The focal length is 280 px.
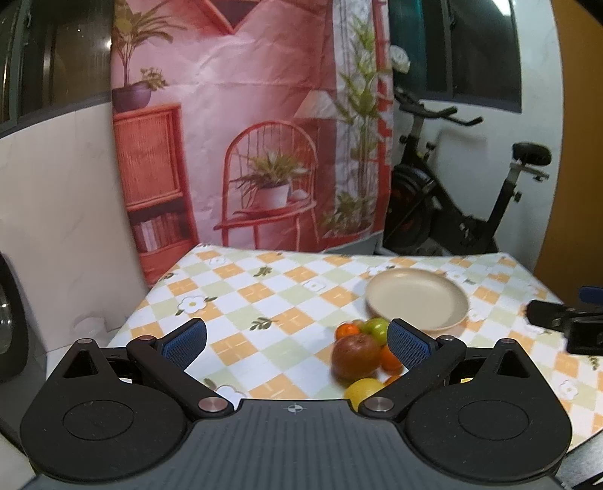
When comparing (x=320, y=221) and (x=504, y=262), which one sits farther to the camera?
(x=320, y=221)

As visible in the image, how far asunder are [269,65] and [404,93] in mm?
848

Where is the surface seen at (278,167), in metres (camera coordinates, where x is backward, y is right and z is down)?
(-1.025, -0.063, -0.331)

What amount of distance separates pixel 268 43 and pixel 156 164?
0.58 metres

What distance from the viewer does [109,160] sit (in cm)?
89.5

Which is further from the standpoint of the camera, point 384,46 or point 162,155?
point 384,46

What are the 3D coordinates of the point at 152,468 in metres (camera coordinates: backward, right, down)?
(-0.036, -0.027, 0.040)

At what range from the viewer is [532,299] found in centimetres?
44.6

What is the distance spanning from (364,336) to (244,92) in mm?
857

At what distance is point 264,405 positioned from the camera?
0.198ft

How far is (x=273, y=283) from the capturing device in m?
0.56

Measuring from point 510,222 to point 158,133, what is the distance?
5.537 ft

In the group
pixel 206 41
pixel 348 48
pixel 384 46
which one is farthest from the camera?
pixel 384 46

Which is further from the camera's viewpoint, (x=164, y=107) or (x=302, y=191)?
(x=302, y=191)

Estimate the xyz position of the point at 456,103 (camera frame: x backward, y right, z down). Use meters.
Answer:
(-1.290, 0.963, -0.906)

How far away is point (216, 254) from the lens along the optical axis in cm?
68.3

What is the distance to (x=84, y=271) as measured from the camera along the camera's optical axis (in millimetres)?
976

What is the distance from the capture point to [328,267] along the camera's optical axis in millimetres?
621

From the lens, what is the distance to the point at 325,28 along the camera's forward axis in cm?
87.4

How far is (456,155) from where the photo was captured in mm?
1381

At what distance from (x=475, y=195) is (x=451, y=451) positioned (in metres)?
1.70

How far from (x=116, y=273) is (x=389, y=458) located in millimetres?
1312

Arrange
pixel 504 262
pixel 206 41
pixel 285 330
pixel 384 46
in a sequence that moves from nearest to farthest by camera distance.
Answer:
1. pixel 285 330
2. pixel 504 262
3. pixel 206 41
4. pixel 384 46
